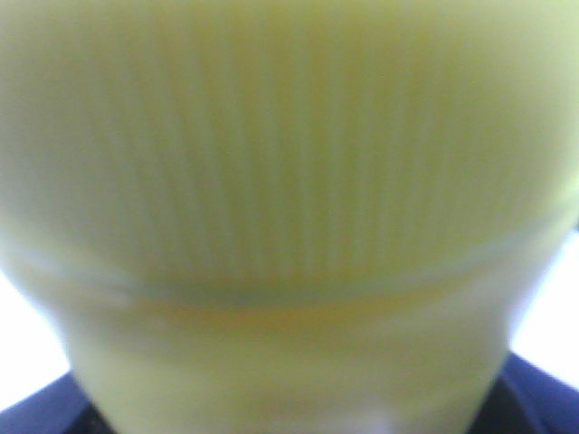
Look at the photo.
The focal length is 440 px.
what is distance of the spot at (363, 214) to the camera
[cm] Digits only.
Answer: 8.7
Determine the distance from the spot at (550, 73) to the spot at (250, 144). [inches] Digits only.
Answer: 5.9
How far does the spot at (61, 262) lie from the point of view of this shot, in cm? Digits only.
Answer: 16.2
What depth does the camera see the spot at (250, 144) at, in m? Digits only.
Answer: 0.071
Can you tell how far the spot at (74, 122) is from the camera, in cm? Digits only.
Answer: 7.3
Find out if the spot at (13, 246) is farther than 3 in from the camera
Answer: yes
